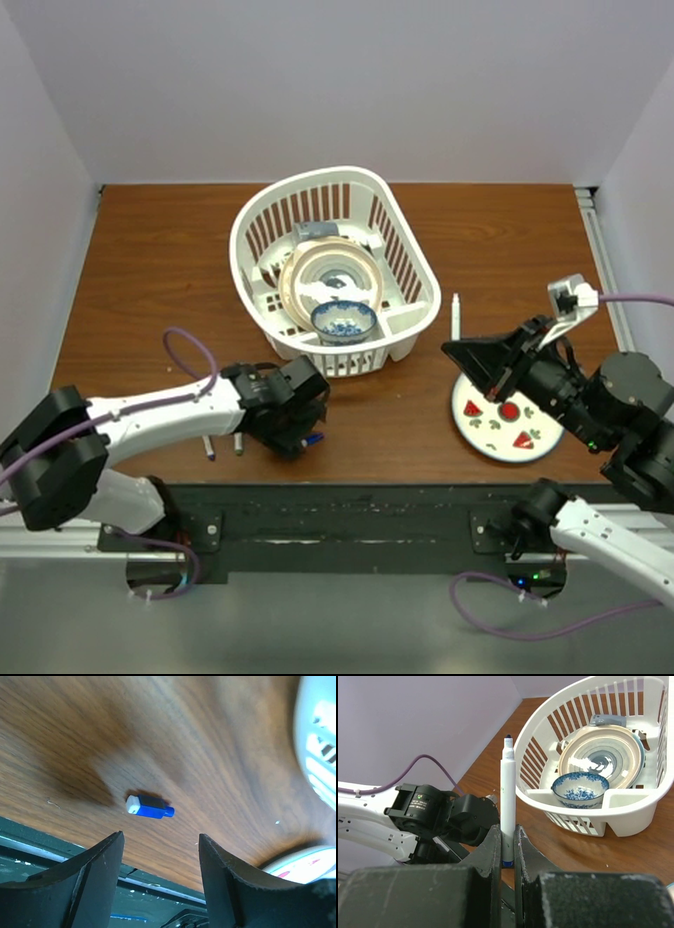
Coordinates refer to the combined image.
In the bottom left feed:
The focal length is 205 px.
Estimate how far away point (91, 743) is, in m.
0.122
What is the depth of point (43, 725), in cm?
10.8
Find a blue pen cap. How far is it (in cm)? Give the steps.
Location: (149, 807)
Endpoints: (125, 802), (174, 811)
Size in pixels = sqrt((174 - 125)^2 + (811 - 802)^2) = 50 px
True size: about 4.1 cm
Depth = focal length * true size / size in pixels = 205 * 4.1 / 50 = 16.8 cm
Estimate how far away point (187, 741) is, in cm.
14.1
